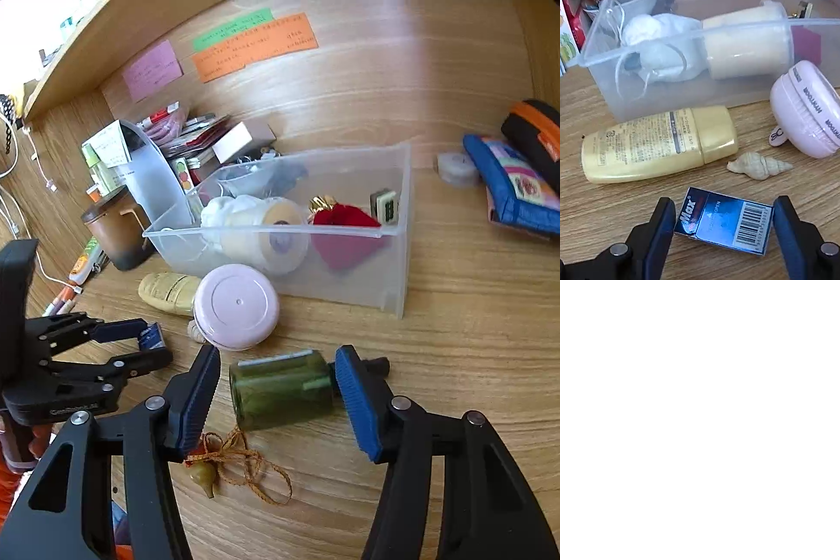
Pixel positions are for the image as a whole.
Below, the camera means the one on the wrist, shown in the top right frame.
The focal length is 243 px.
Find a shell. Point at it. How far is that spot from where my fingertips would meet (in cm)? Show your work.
Where the fingertips would meet: pixel (724, 205), depth ≈ 13.1 cm
Shell: pixel (759, 165), depth ≈ 14.8 cm
Forward = object depth - fingertip depth = 14.8 - 13.1 = 1.7 cm
Right of the fingertips ≈ 2.1 cm
Down from the fingertips ≈ -2.0 cm
Distance = √(forward² + right² + down²) = √(1.7² + 2.1² + (-2.0)²) = 3.4 cm
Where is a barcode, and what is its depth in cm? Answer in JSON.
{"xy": [753, 226], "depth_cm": 11.5}
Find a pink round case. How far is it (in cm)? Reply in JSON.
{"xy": [814, 112], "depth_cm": 12.3}
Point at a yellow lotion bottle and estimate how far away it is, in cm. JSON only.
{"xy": [658, 149], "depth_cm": 14.2}
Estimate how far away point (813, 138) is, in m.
0.126
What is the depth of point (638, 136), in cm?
14.5
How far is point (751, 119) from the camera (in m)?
0.187
